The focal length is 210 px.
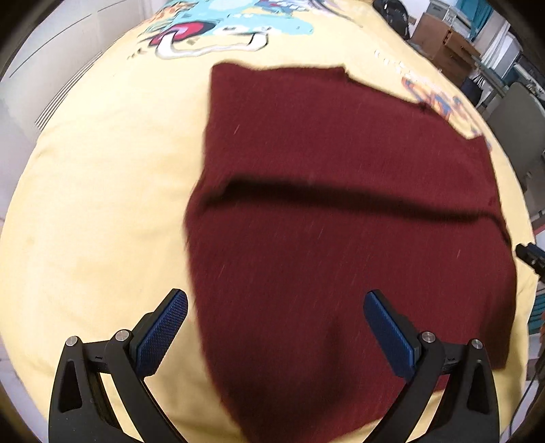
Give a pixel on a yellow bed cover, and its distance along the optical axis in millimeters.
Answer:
[102, 190], 180 millimeters

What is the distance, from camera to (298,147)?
0.197m

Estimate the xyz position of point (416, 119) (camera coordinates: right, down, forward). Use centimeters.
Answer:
(23.4, -18.1, 24.8)

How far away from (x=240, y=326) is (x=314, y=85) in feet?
0.949

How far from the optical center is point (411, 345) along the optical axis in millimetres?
58

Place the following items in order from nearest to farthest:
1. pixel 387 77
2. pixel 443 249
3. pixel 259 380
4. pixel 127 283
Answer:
pixel 259 380, pixel 127 283, pixel 443 249, pixel 387 77

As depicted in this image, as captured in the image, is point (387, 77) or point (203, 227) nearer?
point (203, 227)

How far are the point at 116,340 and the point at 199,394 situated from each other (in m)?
0.114

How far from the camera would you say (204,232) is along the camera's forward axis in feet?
0.543

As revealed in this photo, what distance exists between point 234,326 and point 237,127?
0.607ft

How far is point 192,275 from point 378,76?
1.552 ft

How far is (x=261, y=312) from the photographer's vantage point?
153 millimetres

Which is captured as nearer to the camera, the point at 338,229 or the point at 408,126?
the point at 338,229

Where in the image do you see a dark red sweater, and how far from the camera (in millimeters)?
(340, 222), 183 millimeters

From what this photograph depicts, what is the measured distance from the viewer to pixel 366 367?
5.63 inches

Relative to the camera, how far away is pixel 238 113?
200 millimetres

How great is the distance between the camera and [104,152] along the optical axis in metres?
0.196

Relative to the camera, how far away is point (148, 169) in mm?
192

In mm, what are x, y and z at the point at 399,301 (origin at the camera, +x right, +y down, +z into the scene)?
(119, 67, 166)
